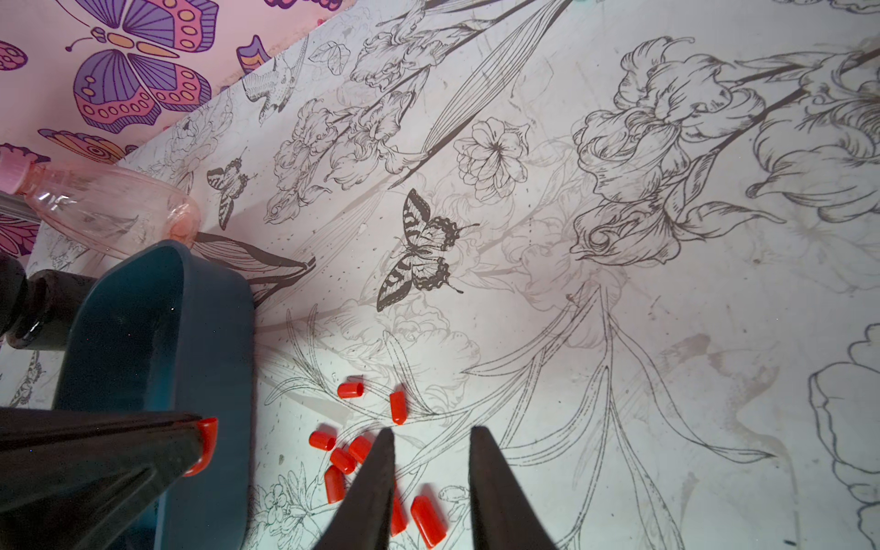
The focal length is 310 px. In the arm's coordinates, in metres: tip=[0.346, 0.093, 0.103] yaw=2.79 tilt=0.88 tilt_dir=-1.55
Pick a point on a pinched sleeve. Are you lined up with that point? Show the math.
Pinched sleeve: at (207, 445)
Going straight down, the gripper lands at: (499, 419)
Error right in the picture ≈ -0.098 m
Error up in the picture ≈ -0.006 m
Picture right, in the arm's axes = (cos(yaw), sin(yaw)) = (cos(2.79), sin(2.79)) = (-0.939, 0.344)
Picture up, in the arm's axes = (-sin(yaw), cos(yaw)) = (-0.344, -0.939)
Move = error right × picture right + error up × picture up = -0.098 × (-0.939, 0.344) + (-0.006) × (-0.344, -0.939) = (0.094, -0.028) m
Target = tip + move = (0.346, 0.093) + (0.094, -0.028) = (0.440, 0.065) m
Distance to move = √(0.094² + (-0.028)²) = 0.098 m
Lined up (within 0.02 m)? 0.098 ≥ 0.02, so no
